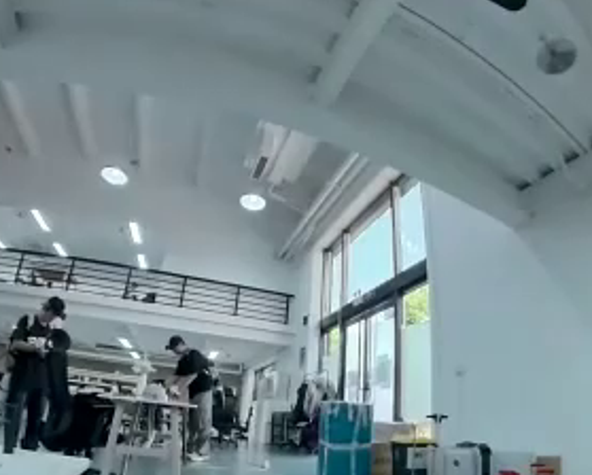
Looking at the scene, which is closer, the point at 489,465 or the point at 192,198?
the point at 489,465

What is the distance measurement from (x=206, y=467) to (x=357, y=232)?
4932 mm

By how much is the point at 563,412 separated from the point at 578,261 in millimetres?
1129

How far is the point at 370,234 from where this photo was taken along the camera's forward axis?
5.918 meters

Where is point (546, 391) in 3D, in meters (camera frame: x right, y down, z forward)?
(1.912, 1.020, 1.832)

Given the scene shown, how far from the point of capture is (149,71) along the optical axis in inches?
67.34

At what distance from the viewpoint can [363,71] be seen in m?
1.923

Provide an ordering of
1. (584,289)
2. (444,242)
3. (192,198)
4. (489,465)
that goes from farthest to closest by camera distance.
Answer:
(192,198)
(444,242)
(584,289)
(489,465)

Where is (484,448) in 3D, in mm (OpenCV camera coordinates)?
(1348, 1379, 1682)

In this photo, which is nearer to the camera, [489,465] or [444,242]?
[489,465]

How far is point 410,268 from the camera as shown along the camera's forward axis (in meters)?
4.368

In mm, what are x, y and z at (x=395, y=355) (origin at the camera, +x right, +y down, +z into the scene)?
(1410, 1588, 4127)

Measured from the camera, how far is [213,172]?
6745 millimetres

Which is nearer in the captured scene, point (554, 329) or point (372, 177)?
point (554, 329)

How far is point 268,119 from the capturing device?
1.977 m

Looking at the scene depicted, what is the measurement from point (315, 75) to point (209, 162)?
4884mm

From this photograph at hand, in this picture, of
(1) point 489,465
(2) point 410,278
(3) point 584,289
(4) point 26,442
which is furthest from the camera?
(2) point 410,278

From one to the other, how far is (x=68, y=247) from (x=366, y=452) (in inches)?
270.95

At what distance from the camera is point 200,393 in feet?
12.664

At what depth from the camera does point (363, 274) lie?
571.0cm

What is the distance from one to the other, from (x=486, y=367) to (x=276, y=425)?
5123mm

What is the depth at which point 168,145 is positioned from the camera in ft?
20.313

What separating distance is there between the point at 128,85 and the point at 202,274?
520.5 centimetres
